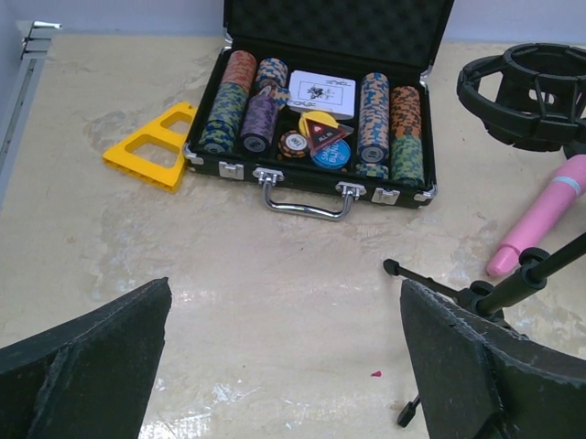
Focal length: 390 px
<question>Is distance camera to the spot at pixel (374, 71) smaller than 83 cm?
Options: No | Yes</question>
<answer>Yes</answer>
<question>How far is the spot at pixel (374, 71) located from the spot at pixel (556, 199)?
Options: 111.6 cm | 15.0 cm | 57.2 cm | 29.3 cm</question>
<answer>29.3 cm</answer>
<question>how far between the spot at pixel (168, 114) and the spot at pixel (174, 91)
Options: 11.1 cm | 6.4 cm</question>
<answer>6.4 cm</answer>
<question>What's the distance from my viewpoint to the spot at pixel (55, 212)?
Options: 43.8 cm | 96.3 cm</question>
<answer>43.8 cm</answer>
<question>Camera-to-spot at pixel (168, 114) range?
Options: 88.7 cm | 16.6 cm | 50.7 cm | 29.0 cm</question>
<answer>50.7 cm</answer>
<question>Who is nearer to the camera, the spot at pixel (174, 91) or the spot at pixel (556, 199)?
Options: the spot at pixel (556, 199) | the spot at pixel (174, 91)</question>
<answer>the spot at pixel (556, 199)</answer>
<question>What's the range from the camera to the spot at pixel (406, 328)?
Options: 13.7 cm | 8.3 cm</question>
<answer>13.7 cm</answer>
